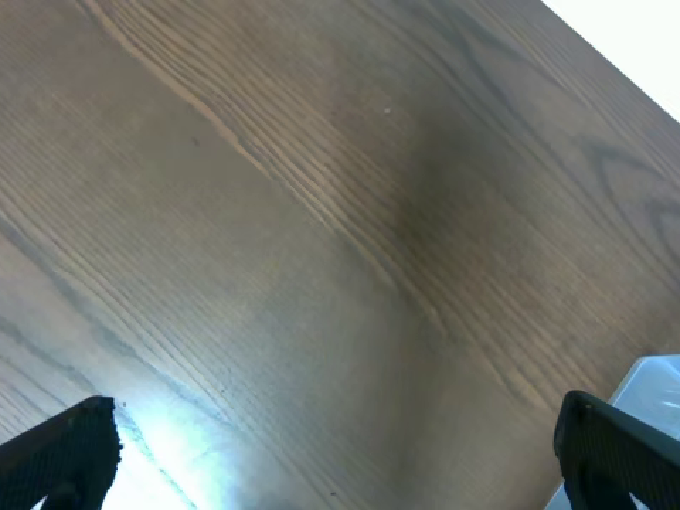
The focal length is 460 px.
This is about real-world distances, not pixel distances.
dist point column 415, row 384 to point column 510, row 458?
0.110 m
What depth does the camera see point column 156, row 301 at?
0.390 m
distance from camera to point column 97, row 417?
0.087 m
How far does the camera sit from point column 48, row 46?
0.411 m
